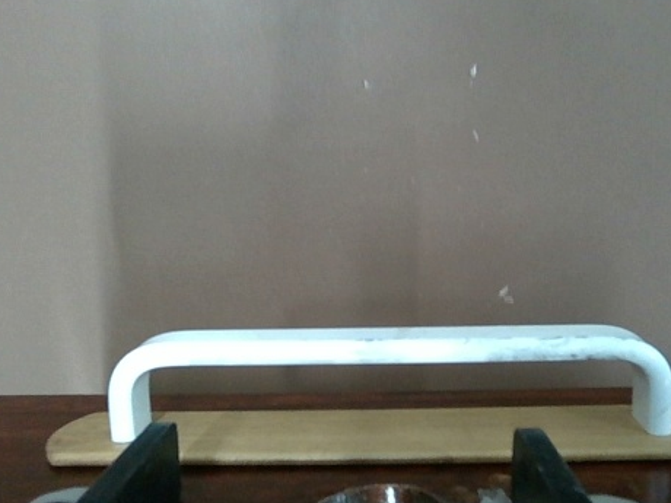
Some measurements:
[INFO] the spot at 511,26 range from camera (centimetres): 27.8
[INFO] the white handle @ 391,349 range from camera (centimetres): 20.0
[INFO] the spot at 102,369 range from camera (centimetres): 34.5
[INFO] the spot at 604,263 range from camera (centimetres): 30.3
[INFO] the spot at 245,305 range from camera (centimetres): 32.7
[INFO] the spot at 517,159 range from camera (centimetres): 29.4
